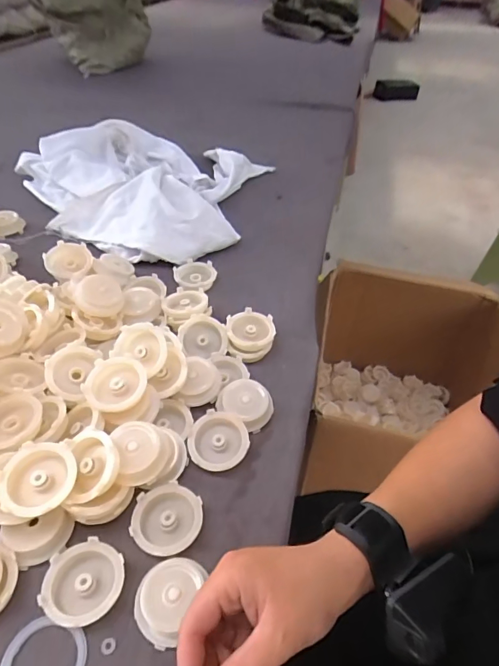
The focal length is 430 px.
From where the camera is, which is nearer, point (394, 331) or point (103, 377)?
point (103, 377)

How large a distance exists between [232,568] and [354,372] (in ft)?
3.67

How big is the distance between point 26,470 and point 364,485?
0.57 m

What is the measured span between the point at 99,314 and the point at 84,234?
22.0 cm

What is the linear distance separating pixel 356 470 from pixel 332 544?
49.9cm

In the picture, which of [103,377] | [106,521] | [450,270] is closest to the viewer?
[106,521]

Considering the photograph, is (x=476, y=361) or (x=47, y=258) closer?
(x=47, y=258)

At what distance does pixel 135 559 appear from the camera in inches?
12.76

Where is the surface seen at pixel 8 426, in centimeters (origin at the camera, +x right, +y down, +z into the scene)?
(-20.4, 7.9, 36.2)

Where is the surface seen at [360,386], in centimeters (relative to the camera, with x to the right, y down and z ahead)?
(33.0, 15.8, 127.4)

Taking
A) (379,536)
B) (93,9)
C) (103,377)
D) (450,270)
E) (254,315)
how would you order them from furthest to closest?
(450,270) → (93,9) → (254,315) → (103,377) → (379,536)

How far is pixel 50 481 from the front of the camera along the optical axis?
12.93 inches

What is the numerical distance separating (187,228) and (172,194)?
0.188 ft

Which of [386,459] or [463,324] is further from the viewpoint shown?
[463,324]

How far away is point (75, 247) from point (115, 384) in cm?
23.8

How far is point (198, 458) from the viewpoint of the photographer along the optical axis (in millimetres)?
378

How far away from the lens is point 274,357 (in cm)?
48.5

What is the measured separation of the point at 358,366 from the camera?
132.3 centimetres

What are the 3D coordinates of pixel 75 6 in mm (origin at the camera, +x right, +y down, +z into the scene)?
(-520, -975, 1280)

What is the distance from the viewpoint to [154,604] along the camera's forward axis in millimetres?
291

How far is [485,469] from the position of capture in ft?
1.04

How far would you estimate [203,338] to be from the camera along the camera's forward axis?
1.553 ft

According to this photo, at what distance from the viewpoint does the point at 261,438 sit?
409 mm
